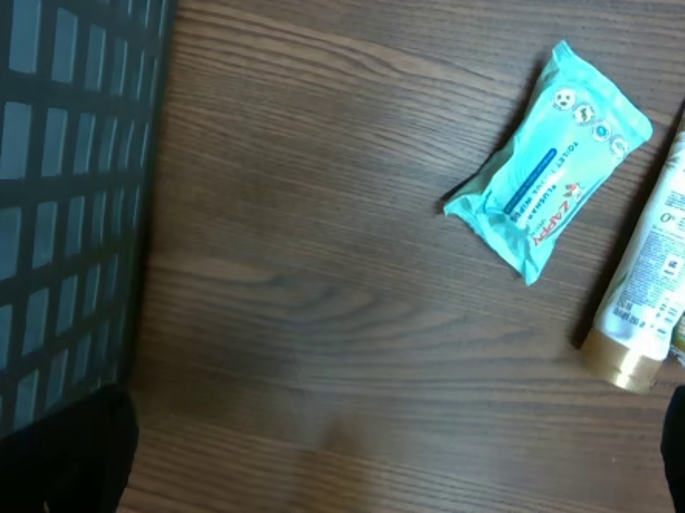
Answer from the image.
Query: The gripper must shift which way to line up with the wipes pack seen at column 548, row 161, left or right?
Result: right
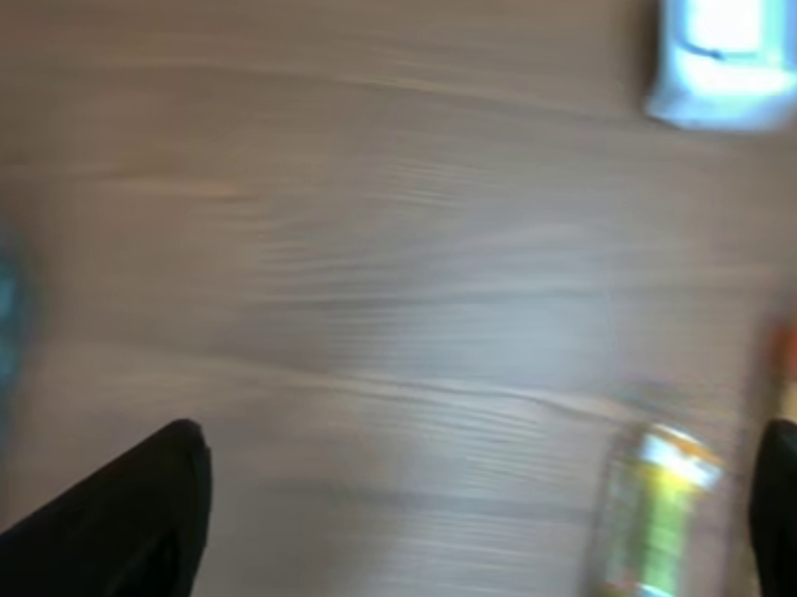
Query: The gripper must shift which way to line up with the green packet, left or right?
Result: right
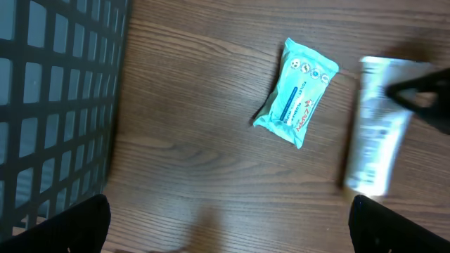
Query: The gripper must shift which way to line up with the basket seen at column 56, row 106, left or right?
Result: left
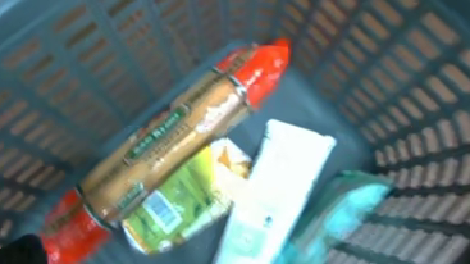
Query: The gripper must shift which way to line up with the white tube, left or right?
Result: right
